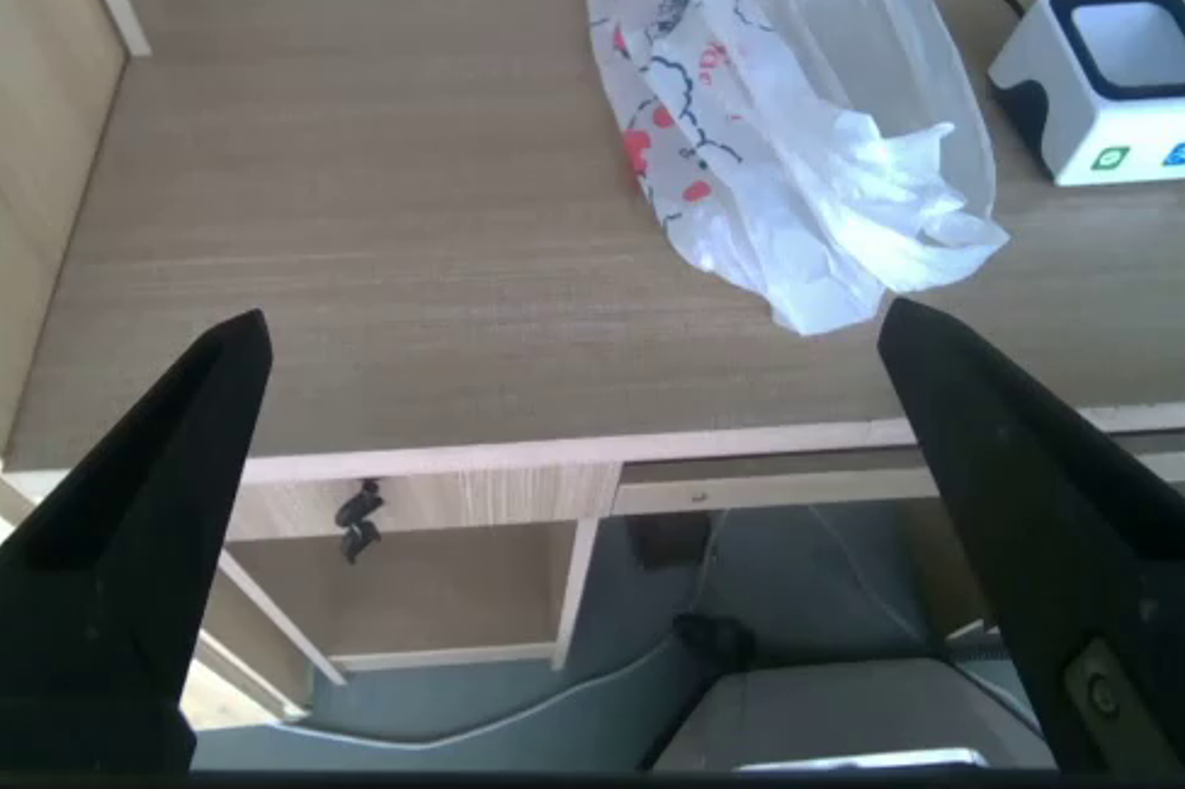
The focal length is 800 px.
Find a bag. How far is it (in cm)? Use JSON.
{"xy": [775, 49], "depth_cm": 39.0}
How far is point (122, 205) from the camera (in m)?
0.48
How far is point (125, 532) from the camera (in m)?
0.09
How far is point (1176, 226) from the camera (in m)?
0.48
